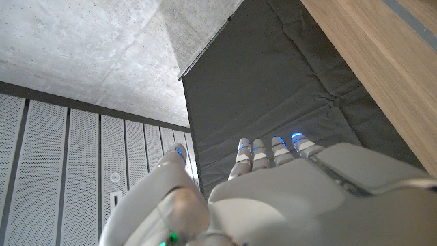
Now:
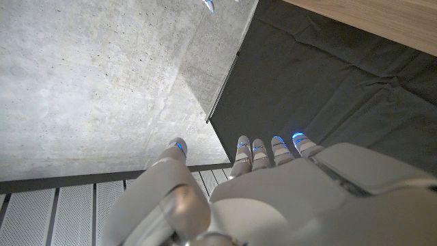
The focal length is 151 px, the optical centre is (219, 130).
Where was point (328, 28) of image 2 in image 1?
[311, 31]
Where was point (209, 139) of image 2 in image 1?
[177, 98]
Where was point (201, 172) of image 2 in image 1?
[161, 128]
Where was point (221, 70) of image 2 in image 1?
[207, 30]
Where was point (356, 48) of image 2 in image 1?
[323, 61]
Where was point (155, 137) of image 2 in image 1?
[116, 74]
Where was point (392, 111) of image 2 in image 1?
[326, 124]
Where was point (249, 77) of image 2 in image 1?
[232, 49]
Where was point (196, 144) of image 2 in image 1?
[162, 98]
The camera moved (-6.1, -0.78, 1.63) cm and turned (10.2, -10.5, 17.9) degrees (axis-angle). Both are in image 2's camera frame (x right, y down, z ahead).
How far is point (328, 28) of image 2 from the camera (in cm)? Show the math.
Same point in image 1: (311, 31)
Lens distortion: small, but non-square pixels can throw off triangulation
Depth ≈ 62.3 cm
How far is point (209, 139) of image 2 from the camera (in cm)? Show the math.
Same point in image 1: (177, 98)
Lens distortion: small
Corrected for the turn = (177, 98) rotated by (-10.2, 10.5, -17.9) degrees = (202, 135)
Parallax in x = 202 - 209 = -7 px, too small to triangulate
Depth ≈ 164.6 cm
